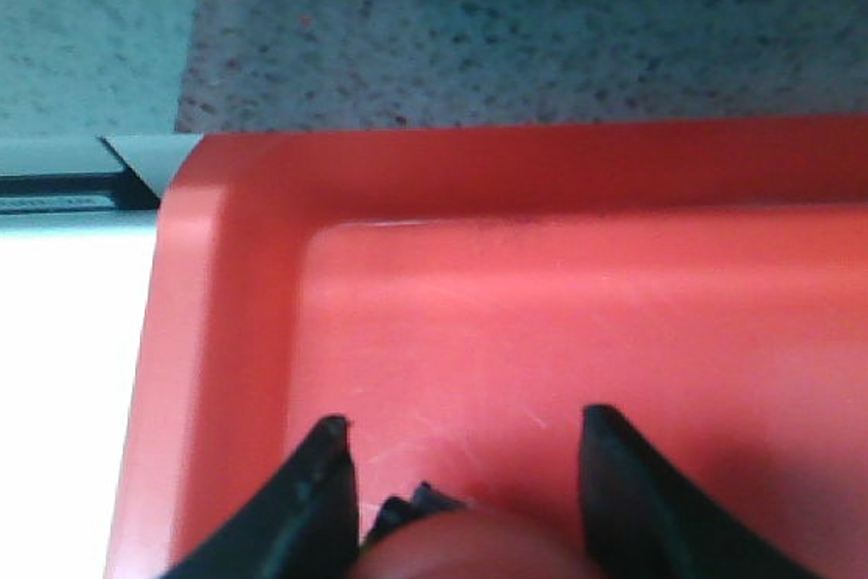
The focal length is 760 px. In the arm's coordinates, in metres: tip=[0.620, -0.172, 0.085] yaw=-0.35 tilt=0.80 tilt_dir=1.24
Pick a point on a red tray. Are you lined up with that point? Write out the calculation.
Red tray: pixel (747, 284)
Where the gripper would land if lowered straight down: (487, 519)
Offset right in the picture: about 0.064 m
Offset up in the picture: about 0.051 m
Picture right, in the arm's axes = (cos(yaw), sin(yaw)) = (cos(-0.35), sin(-0.35)) = (0.939, -0.343)
Picture up, in the arm's axes = (-sin(yaw), cos(yaw)) = (0.343, 0.939)
Move = offset right * picture right + offset up * picture up = 0.064 * (0.939, -0.343) + 0.051 * (0.343, 0.939) = (0.078, 0.026) m
Goal = tip + move = (0.620, -0.172) + (0.078, 0.026) = (0.698, -0.146) m
Length of the move = sqrt(0.078^2 + 0.026^2) = 0.082 m
Lined up (within 0.02 m)? 0.082 >= 0.02, so no
